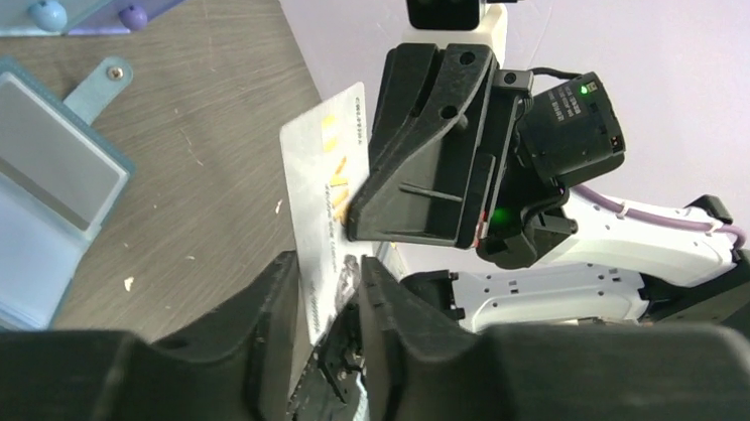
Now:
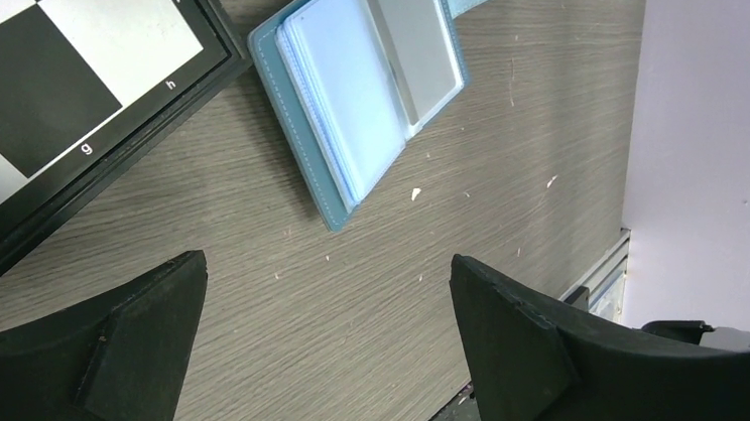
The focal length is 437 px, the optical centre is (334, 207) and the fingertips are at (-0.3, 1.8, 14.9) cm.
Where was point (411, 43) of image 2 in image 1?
[43, 164]
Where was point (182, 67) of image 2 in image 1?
out of view
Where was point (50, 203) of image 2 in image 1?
out of view
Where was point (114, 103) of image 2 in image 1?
out of view
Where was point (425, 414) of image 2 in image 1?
out of view
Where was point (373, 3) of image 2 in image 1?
out of view
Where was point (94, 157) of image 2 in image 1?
out of view
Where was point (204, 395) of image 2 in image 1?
out of view
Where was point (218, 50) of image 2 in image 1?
out of view
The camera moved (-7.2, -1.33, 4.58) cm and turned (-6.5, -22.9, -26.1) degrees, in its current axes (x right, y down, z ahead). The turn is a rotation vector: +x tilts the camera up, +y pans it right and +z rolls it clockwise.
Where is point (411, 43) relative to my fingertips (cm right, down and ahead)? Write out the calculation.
Match in image 1: (43, 164)
Lens distortion: small
Corrected for the turn = (43, 164) rotated by (6.5, 22.9, 26.1) degrees = (292, 50)
Disparity in x = 292 - 411 = -119 px
Pixels from centre = 292 - 334 = -42 px
Depth = (focal length * move right - pixels from centre * move ahead) / disparity = (437 * (-7.2) - (-42) * 4.58) / (-119) = (-3146.4 - (-192.36)) / (-119) = -2954.04 / (-119) = 24.8 cm
Right of the camera = (x - centre x) * depth / focal length = (411 - 334) * 24.8 / 437 = 4.4 cm
Down from the camera = (y - centre y) * depth / focal length = (43 - 207) * 24.8 / 437 = -9.3 cm
Offset = (right, down, depth) - fingertips = (4.4, -9.3, 24.8) - (-0.3, 1.8, 14.9) = (4.7, -11.1, 9.9) cm
Would closing now pinch that exact spot? no
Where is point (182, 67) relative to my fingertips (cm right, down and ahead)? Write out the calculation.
Match in image 1: out of view, so can't triangulate
Depth by eye: about 15.2 cm
Right of the camera = (x - centre x) * depth / focal length = (182 - 334) * 15.2 / 437 = -5.3 cm
Down from the camera = (y - centre y) * depth / focal length = (67 - 207) * 15.2 / 437 = -4.9 cm
Offset = (right, down, depth) - fingertips = (-5.3, -4.9, 15.2) - (-0.3, 1.8, 14.9) = (-5.0, -6.7, 0.3) cm
Would closing now pinch that exact spot? no
